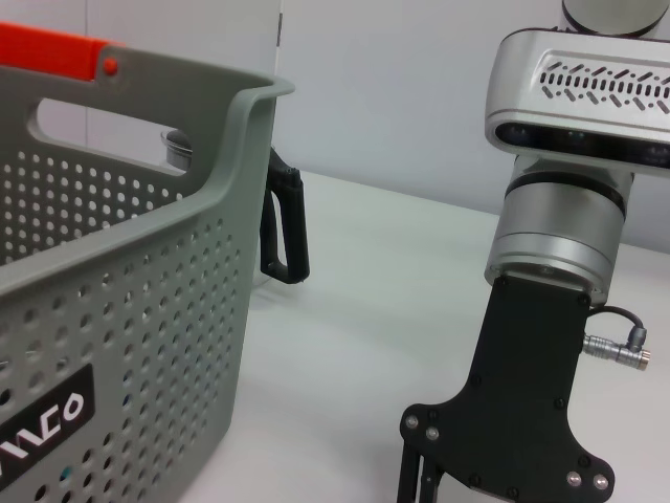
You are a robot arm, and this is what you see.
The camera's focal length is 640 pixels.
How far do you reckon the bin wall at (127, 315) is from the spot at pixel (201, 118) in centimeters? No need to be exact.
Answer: 15
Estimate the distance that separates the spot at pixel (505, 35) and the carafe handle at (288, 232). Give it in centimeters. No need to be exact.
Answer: 46
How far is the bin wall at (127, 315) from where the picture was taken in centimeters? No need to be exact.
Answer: 22
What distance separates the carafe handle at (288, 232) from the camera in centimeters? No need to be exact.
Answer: 49
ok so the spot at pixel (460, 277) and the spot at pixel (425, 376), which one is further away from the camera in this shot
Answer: spot at pixel (460, 277)
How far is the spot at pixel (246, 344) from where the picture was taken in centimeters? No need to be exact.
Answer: 45
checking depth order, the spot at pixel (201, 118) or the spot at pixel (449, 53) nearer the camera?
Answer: spot at pixel (201, 118)
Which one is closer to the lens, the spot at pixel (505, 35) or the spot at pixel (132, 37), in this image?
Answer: spot at pixel (132, 37)
